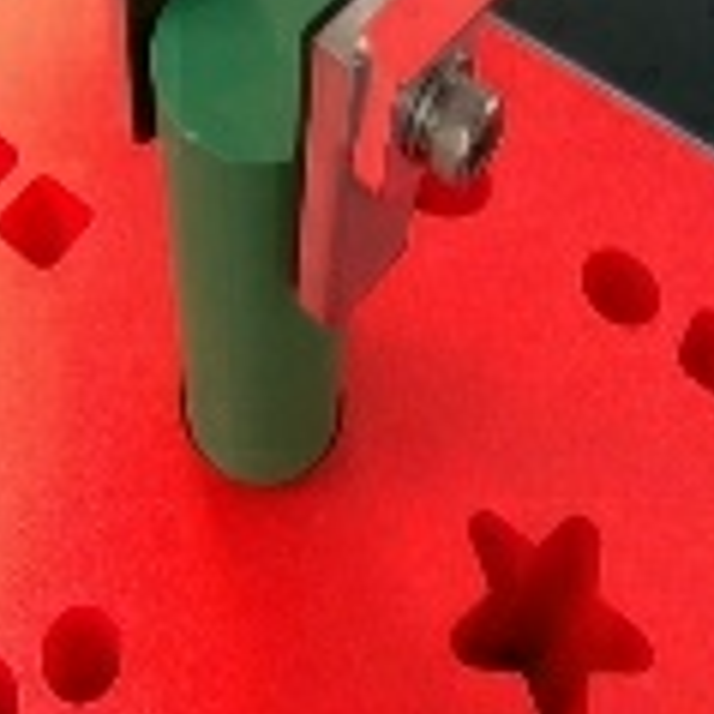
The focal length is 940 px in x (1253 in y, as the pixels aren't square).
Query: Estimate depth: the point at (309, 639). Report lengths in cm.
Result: I'd say 17.6 cm.
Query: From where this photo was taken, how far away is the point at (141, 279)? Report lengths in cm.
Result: That's 21.0 cm.
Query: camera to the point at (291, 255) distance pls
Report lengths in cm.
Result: Looks like 14.2 cm.
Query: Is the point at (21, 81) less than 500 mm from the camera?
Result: yep
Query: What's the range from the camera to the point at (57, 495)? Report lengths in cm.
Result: Roughly 18.1 cm.
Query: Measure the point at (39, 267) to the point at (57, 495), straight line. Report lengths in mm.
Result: roughly 63 mm
